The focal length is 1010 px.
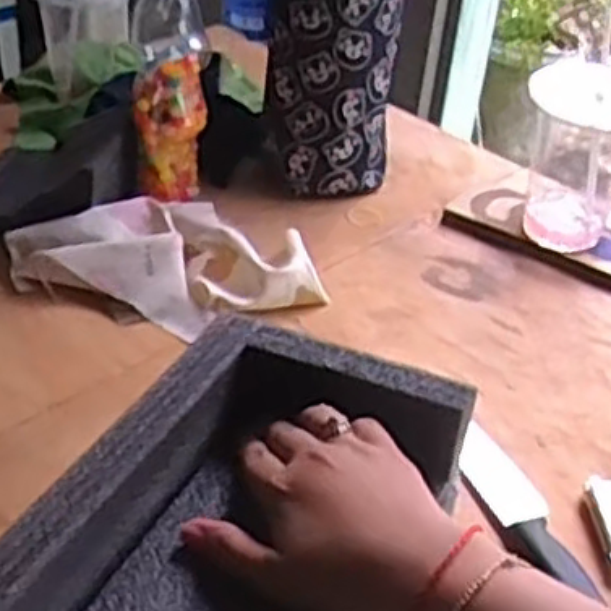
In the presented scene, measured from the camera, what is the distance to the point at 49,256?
2.626 ft

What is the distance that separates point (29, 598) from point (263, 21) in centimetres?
69.0

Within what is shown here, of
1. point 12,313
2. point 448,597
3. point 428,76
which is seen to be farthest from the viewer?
point 428,76

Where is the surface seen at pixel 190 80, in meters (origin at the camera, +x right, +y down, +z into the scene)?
(-0.098, -0.191, 0.867)

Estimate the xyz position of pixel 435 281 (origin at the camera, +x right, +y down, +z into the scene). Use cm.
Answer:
(11.4, -2.1, 88.5)

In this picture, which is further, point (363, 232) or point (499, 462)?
point (363, 232)

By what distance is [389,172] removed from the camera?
3.337 feet

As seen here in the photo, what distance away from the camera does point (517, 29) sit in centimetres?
215.8

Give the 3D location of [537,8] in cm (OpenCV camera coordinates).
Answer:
(51.8, -66.1, 229.2)

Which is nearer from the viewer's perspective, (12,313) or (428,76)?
(12,313)

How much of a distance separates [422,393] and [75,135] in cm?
55.8

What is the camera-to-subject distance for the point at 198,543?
1.542ft

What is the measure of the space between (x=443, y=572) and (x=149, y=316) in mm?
434

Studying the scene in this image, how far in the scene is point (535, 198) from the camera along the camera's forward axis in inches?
37.24

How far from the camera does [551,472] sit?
2.282 ft

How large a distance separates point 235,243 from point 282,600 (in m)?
0.45

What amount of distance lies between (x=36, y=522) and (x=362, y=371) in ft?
0.61

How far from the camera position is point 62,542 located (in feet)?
1.38

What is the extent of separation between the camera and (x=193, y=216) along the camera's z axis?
870 millimetres

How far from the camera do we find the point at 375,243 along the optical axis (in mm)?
928

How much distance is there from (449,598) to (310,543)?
6.6 cm

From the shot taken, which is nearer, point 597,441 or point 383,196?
point 597,441

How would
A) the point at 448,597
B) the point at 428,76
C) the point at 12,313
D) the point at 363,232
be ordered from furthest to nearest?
1. the point at 428,76
2. the point at 363,232
3. the point at 12,313
4. the point at 448,597
